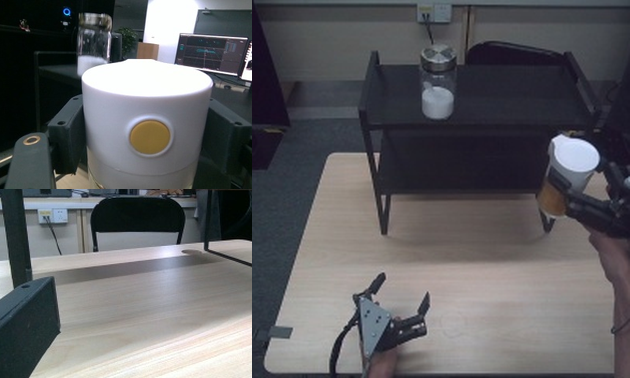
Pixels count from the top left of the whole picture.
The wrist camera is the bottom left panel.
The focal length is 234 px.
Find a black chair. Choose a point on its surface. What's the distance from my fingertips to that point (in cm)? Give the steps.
Where the fingertips would meet: pixel (166, 284), depth ≈ 11.4 cm
Black chair: pixel (137, 220), depth ≈ 104.1 cm
Ahead = object depth - fingertip depth = 104.1 - 11.4 = 92.7 cm
Right of the fingertips ≈ -4.9 cm
Down from the fingertips ≈ -22.2 cm
Total distance = √(ahead² + right² + down²) = √(92.7² + (-4.9)² + (-22.2)²) = 95.4 cm
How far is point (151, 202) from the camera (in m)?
1.010
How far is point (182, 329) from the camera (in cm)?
24.3
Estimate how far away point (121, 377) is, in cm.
17.7
